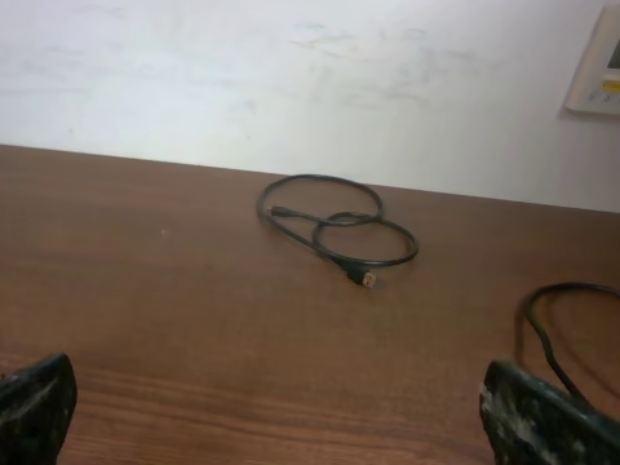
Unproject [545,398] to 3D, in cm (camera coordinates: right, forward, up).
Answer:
(4.2, 7.7, -2.9)

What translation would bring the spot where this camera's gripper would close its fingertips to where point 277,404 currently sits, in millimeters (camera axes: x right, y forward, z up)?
(-16, 190, -83)

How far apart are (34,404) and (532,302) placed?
0.442m

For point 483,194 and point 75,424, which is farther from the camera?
point 483,194

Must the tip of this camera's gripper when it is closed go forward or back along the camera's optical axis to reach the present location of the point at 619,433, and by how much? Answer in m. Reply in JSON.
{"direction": "back", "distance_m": 0.029}

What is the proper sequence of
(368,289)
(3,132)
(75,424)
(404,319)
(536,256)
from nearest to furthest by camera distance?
(75,424), (404,319), (368,289), (536,256), (3,132)

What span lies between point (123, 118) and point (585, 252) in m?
0.635

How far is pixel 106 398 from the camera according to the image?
27.0cm

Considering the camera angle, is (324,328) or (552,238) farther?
(552,238)

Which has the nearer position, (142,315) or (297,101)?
(142,315)

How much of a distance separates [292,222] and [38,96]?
41.3 cm

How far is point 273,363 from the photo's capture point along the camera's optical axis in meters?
0.316

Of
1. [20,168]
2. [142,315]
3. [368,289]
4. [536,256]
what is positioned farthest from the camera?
[20,168]

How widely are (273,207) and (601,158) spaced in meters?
0.467

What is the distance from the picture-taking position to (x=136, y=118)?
58.3 cm

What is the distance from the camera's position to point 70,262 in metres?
0.386

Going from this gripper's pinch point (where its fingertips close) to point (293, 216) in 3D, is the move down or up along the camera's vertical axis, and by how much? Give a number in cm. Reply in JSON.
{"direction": "up", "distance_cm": 5.4}

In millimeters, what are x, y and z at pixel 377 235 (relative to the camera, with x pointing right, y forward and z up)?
(79, 503, -4)

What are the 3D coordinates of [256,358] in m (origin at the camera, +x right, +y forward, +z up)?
(-0.041, 0.317, -0.096)

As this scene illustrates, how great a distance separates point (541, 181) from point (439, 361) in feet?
1.348

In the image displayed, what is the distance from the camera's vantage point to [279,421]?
0.275 m

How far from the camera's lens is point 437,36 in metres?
0.531

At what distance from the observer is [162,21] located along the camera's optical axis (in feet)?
1.704

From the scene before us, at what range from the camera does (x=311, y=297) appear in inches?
15.31

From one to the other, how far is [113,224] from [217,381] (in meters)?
0.250

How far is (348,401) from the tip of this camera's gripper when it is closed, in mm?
221

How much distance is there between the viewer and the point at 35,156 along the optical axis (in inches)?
22.86
